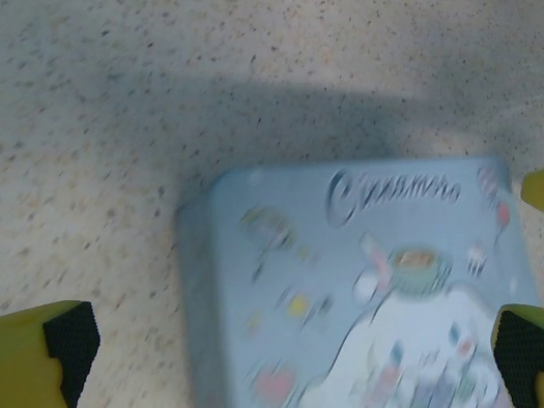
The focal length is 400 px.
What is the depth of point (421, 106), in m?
0.316
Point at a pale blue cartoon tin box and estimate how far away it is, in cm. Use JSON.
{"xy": [346, 287], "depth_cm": 16.2}
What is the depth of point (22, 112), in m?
0.191
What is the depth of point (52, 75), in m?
0.200
